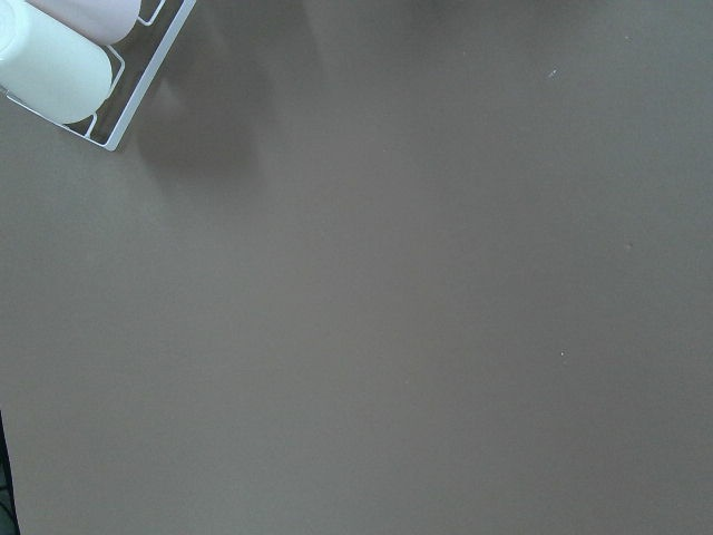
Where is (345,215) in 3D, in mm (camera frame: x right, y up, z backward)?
(-10, 51, -477)

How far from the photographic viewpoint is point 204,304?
48.7 centimetres

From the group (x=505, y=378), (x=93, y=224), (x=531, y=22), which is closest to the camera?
(x=505, y=378)

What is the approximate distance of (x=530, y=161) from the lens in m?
0.460

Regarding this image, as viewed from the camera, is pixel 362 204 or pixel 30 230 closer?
pixel 362 204

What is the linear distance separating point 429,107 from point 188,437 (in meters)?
0.375

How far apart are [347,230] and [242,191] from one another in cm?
10.9

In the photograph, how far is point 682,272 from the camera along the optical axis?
43.2 centimetres

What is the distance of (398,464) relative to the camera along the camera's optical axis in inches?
17.56

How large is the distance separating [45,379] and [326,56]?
414mm

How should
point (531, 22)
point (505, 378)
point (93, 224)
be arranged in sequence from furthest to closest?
point (93, 224)
point (531, 22)
point (505, 378)

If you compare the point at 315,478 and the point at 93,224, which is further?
the point at 93,224

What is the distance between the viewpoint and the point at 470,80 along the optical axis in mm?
476

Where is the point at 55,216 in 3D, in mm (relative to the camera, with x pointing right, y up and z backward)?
(-303, 54, -519)

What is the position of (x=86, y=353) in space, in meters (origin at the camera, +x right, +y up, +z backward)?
(-0.260, -0.080, -0.497)

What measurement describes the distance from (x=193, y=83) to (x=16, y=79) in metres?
0.163

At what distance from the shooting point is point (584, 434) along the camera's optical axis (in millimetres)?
428

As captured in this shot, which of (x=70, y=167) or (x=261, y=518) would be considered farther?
(x=70, y=167)

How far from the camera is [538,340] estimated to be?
0.442 metres

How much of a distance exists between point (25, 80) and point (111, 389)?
27.6 centimetres

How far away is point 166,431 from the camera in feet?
1.568

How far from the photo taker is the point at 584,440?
1.404 feet

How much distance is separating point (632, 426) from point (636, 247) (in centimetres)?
14.8
